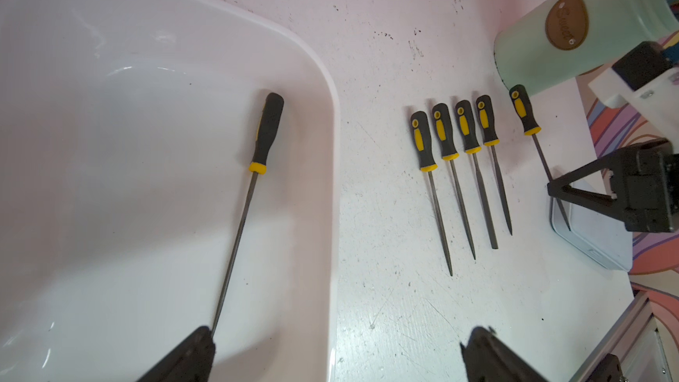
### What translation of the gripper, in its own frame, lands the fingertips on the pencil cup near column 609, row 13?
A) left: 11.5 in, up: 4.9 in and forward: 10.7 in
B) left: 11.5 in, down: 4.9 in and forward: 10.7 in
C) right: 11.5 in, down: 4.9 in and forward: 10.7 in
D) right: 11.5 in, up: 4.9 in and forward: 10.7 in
D

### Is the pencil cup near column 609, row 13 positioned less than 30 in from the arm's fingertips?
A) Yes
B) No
A

